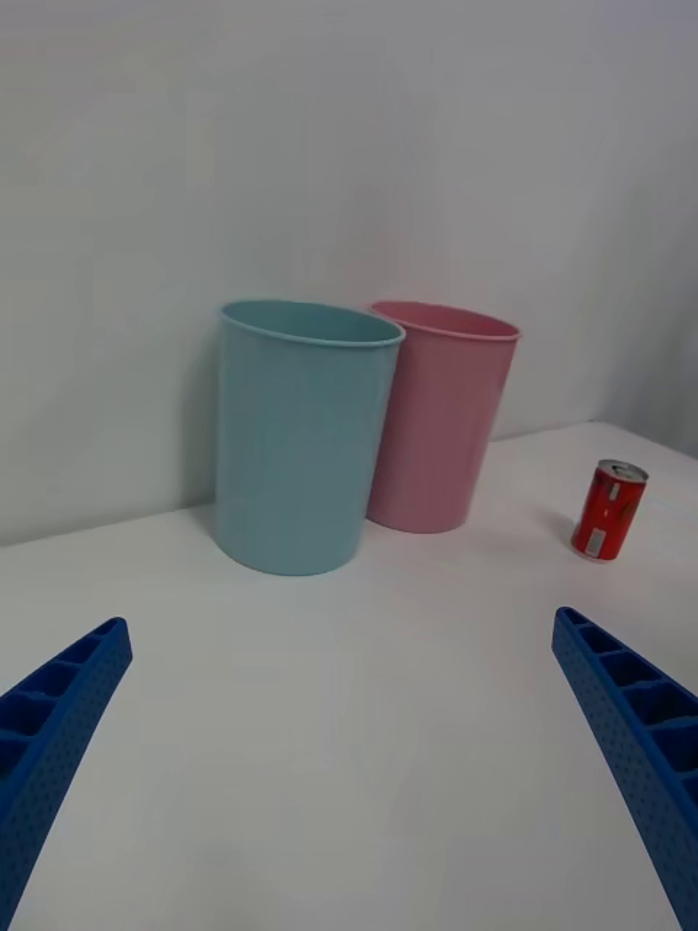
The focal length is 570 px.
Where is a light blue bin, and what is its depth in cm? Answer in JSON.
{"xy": [301, 415], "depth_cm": 45.0}
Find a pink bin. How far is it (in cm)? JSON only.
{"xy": [450, 380], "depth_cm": 54.7}
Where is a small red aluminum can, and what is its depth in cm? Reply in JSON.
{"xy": [614, 496], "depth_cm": 59.4}
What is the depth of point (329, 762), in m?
0.344
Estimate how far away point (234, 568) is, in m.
0.520
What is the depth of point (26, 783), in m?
0.095
